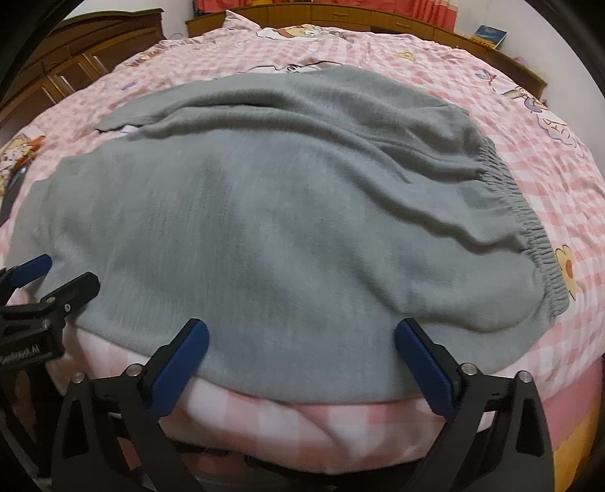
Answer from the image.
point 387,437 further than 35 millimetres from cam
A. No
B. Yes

B

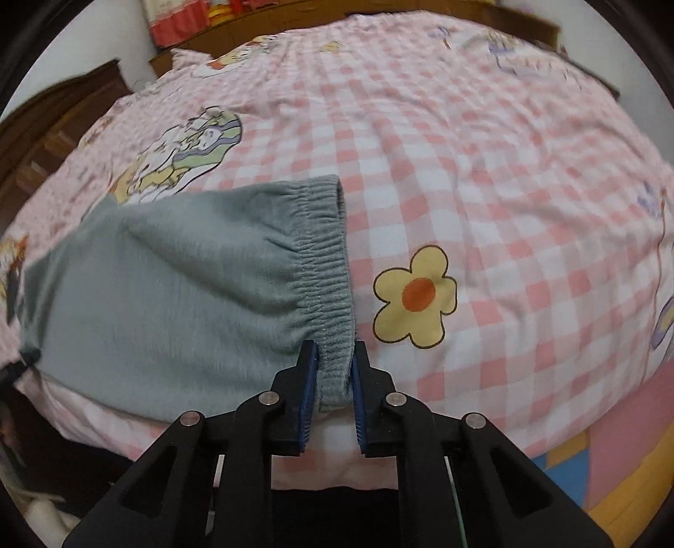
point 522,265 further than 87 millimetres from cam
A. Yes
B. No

A

